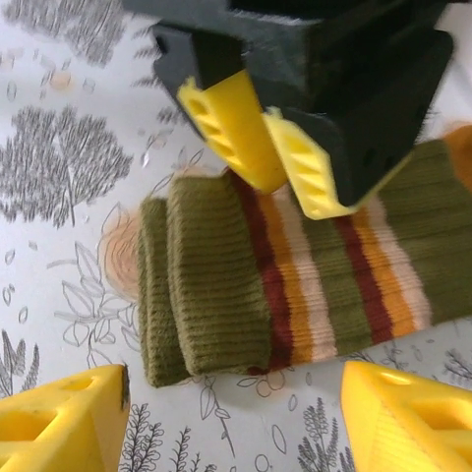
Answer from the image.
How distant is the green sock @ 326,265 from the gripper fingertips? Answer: Roughly 8.9 cm.
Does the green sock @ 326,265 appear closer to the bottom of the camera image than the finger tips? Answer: No.
